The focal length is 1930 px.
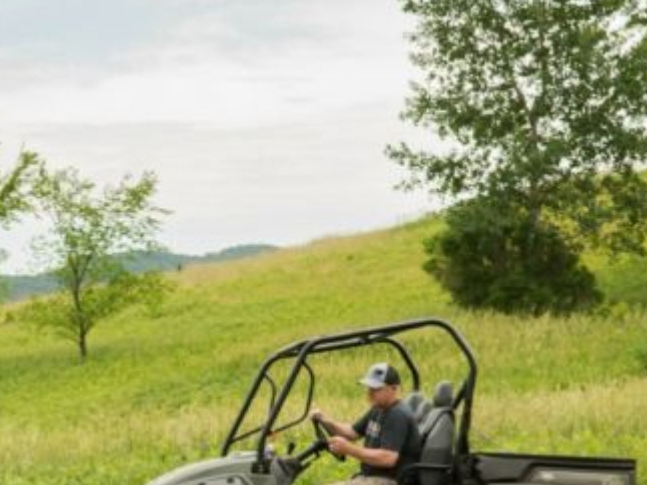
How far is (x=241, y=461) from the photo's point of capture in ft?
41.2

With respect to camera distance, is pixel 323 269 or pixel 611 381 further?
pixel 323 269

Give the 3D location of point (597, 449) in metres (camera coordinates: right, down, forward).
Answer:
(2.65, 2.02, 19.15)

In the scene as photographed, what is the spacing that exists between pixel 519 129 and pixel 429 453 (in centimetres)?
3539

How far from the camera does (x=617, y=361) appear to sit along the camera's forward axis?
123ft

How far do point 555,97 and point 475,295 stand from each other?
518 centimetres

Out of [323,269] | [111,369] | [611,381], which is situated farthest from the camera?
[323,269]

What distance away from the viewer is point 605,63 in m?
47.2

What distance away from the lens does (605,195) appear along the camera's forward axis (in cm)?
4863

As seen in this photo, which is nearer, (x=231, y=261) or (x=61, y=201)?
(x=61, y=201)

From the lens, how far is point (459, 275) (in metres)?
47.2

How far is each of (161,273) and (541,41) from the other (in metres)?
12.8

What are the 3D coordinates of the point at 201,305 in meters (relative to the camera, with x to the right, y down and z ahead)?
(-3.93, 2.03, 62.06)

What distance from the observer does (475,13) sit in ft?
156

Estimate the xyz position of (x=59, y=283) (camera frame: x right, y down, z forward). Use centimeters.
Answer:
(-731, 113, 5303)

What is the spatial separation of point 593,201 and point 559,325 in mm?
6525

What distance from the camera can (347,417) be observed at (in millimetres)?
27382

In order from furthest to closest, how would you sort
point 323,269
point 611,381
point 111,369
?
1. point 323,269
2. point 111,369
3. point 611,381

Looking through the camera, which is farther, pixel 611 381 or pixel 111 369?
pixel 111 369

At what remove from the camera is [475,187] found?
47.4 metres

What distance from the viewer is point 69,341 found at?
5561 centimetres

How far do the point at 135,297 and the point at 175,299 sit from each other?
38.1ft

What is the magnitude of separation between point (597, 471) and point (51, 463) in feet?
35.9
